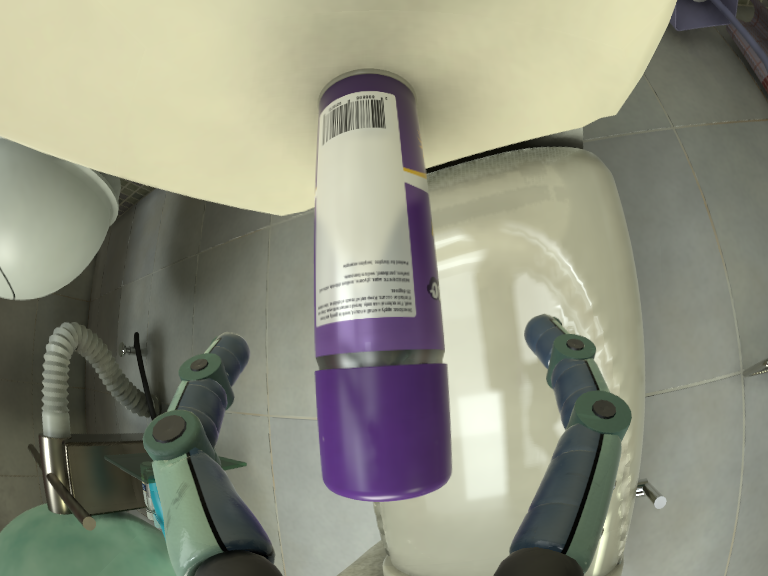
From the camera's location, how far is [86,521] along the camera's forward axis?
9.65 inches

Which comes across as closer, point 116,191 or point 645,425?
point 645,425

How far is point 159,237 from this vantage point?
81.3 centimetres

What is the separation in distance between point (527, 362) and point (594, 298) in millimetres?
63

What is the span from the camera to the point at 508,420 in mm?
223

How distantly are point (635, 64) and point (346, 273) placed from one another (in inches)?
6.64

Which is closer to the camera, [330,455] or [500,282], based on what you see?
[330,455]

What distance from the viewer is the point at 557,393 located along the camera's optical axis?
0.066m

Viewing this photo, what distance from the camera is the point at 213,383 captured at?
2.80 inches

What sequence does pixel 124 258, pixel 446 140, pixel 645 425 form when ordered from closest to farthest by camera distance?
pixel 446 140, pixel 645 425, pixel 124 258

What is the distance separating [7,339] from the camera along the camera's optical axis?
27.09 inches

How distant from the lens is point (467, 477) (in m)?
0.230

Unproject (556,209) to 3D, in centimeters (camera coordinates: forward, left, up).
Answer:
(22.1, -12.0, 5.4)

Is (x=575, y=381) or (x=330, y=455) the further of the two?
(x=330, y=455)

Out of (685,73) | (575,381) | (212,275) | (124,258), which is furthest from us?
(124,258)

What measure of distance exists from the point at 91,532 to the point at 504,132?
2.405 ft

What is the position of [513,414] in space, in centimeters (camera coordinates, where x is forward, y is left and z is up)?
(22.2, -8.9, -8.7)

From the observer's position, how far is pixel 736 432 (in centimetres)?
23.8

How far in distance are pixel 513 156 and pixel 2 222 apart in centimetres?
50.5

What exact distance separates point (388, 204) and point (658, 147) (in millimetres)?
458

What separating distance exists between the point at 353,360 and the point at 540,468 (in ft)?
0.614

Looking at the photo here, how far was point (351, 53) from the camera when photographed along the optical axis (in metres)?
0.123

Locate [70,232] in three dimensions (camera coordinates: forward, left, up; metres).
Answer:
(0.299, 0.372, 0.066)
